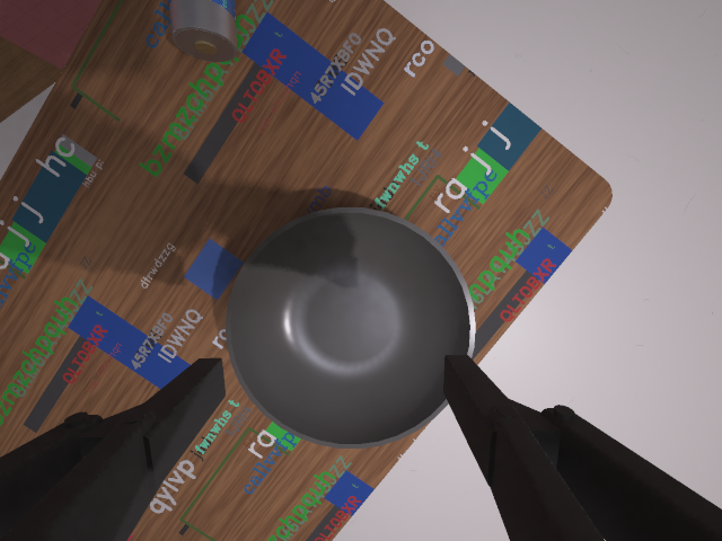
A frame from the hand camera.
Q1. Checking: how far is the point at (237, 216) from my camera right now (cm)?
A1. 20 cm.

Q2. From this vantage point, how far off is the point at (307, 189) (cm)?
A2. 20 cm.

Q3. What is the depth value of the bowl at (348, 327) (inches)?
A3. 8 in.

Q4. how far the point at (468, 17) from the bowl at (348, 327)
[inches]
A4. 8 in.

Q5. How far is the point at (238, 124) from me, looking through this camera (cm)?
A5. 19 cm.

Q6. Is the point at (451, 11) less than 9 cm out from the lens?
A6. Nope.

